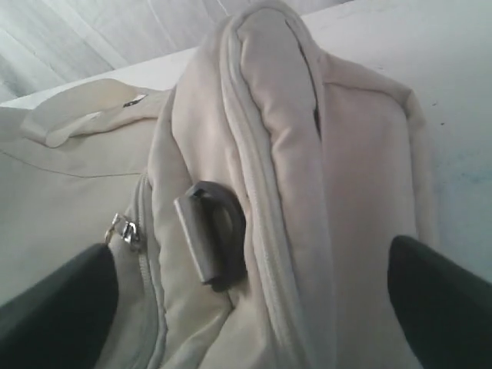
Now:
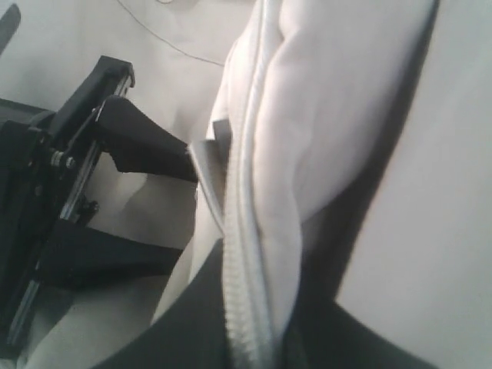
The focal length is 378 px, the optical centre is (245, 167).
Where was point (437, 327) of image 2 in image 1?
out of view
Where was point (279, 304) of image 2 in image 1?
moved
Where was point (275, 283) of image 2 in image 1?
moved
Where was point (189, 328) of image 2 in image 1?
on the gripper
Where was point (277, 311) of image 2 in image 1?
moved
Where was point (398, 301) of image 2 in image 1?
out of view
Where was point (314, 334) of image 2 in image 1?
on the gripper
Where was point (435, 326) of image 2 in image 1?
out of view
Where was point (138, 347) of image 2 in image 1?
on the gripper
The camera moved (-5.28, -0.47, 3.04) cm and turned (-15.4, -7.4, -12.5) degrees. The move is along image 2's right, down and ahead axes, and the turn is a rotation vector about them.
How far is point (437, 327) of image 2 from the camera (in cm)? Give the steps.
In image 1: out of view, so can't triangulate
Depth ≈ 16.8 cm
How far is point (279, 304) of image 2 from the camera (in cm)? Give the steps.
In image 1: it moved, so can't triangulate
Depth ≈ 7.9 cm
